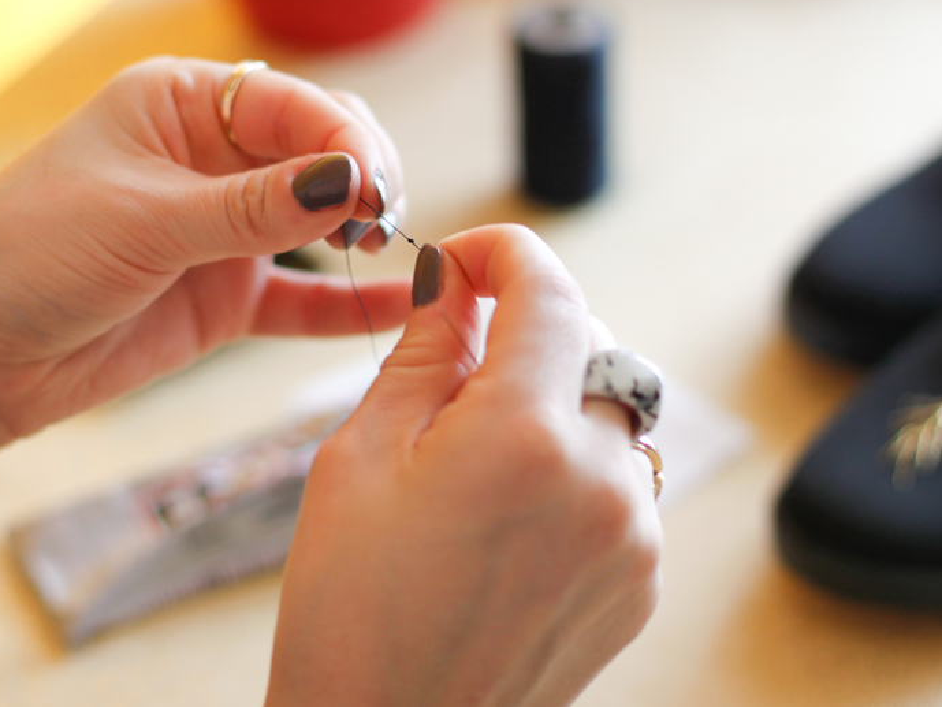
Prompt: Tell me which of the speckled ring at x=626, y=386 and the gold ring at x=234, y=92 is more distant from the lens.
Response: gold ring

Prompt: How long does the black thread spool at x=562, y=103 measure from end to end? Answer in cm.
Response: 6.5

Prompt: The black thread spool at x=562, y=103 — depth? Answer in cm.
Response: 51.1

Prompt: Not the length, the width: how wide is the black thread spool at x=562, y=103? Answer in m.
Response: 0.027

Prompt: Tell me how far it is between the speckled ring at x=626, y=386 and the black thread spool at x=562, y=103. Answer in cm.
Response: 22.9

